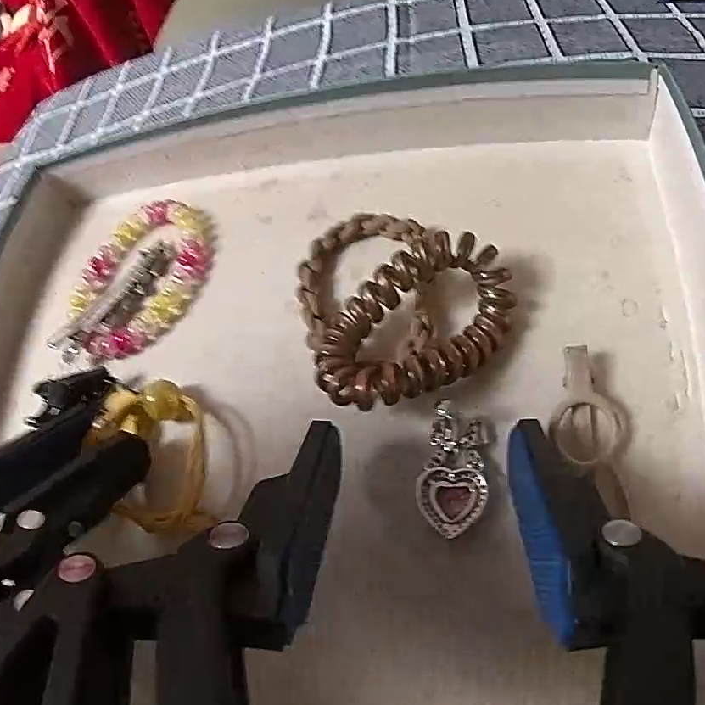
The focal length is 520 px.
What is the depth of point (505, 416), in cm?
13.8
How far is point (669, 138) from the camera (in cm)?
15.4
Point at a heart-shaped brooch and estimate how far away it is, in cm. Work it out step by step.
Pixel: (451, 486)
Opposite edges: (427, 464), (486, 480)
Size in the image = sqrt((486 - 427)^2 + (480 - 464)^2) = 61 px
Actual size: about 1.6 cm
Distance from the camera = focal length * actual size / size in the image = 520 * 1.6 / 61 = 13.6 cm
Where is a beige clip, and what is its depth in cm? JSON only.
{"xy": [588, 428], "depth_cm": 13.2}
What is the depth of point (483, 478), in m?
0.127
